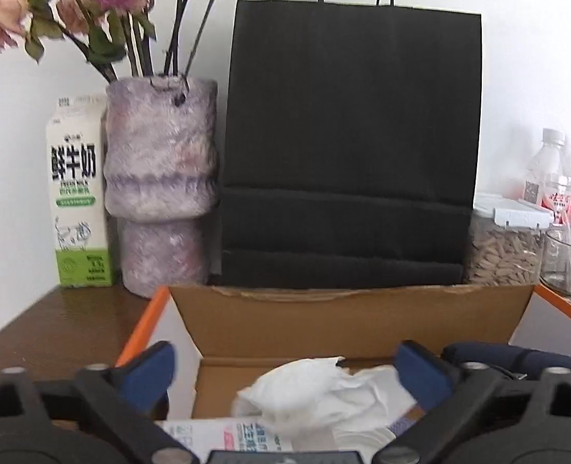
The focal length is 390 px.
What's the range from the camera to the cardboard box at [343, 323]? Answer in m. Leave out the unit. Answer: 0.300
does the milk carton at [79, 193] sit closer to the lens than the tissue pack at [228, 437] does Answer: no
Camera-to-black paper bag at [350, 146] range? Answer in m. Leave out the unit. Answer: 0.373
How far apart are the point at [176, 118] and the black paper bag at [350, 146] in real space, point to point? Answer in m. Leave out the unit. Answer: 0.176
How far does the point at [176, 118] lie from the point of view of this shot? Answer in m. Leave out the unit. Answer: 0.367
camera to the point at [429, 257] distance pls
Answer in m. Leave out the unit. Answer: 0.387
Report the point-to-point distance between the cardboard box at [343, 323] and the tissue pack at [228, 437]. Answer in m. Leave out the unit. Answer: 0.166
